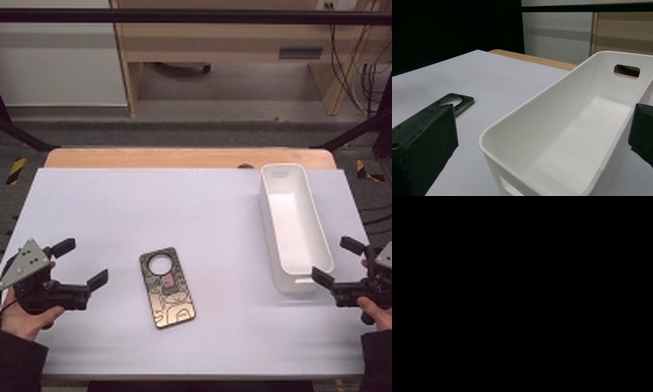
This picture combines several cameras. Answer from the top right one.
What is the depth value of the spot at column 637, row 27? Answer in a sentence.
In this image, the depth of the spot at column 637, row 27 is roughly 1.238 meters.
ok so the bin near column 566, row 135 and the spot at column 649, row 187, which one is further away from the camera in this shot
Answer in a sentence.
Of the bin near column 566, row 135 and the spot at column 649, row 187, the more remote from the camera is the bin near column 566, row 135.
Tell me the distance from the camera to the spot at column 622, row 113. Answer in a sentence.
Relative to the camera, the spot at column 622, row 113 sits at a depth of 0.302 meters.
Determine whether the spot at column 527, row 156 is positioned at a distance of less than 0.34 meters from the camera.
yes
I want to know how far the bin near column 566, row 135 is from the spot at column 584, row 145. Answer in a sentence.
The vector from the bin near column 566, row 135 to the spot at column 584, row 145 has a length of 0.032 meters.
